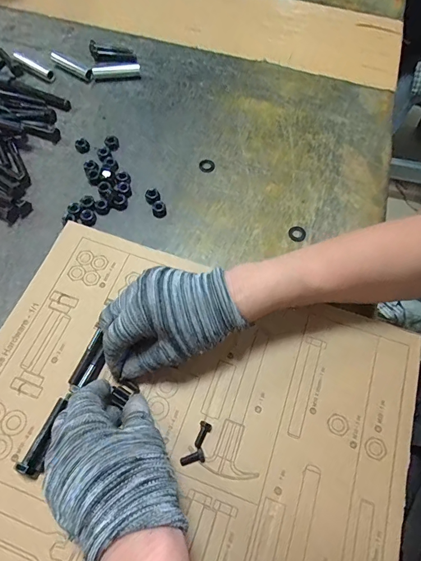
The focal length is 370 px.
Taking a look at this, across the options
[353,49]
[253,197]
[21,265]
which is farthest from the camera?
[353,49]

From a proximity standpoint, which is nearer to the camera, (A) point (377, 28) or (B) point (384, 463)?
(B) point (384, 463)

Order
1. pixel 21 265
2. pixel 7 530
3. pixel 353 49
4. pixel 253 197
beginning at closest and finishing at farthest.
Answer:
pixel 7 530 < pixel 21 265 < pixel 253 197 < pixel 353 49

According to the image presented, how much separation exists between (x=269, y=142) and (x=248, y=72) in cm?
13.9

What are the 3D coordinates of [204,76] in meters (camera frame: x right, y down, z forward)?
(-0.008, -0.293, 0.537)

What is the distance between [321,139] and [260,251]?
0.644ft

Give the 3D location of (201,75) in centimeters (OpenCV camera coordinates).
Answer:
(-1.3, -29.4, 53.6)

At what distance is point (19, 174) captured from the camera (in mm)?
443

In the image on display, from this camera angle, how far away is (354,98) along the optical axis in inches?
20.77

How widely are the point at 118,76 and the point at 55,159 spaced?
164mm

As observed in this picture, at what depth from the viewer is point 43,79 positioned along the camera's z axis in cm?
52.7

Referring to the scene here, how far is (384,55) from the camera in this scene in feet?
1.857

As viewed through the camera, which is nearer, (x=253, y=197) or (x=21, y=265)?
(x=21, y=265)

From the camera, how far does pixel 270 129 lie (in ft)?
1.619

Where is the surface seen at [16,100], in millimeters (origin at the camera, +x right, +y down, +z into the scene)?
(-257, -239, 495)

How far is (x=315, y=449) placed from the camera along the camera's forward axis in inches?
12.23

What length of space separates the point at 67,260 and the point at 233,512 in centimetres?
27.8

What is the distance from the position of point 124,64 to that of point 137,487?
1.737ft

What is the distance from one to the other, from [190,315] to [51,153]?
32.2cm

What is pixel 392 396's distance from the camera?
12.99 inches

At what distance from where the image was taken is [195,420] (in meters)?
0.319

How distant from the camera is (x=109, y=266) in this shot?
1.262 feet

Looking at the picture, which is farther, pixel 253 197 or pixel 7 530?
pixel 253 197
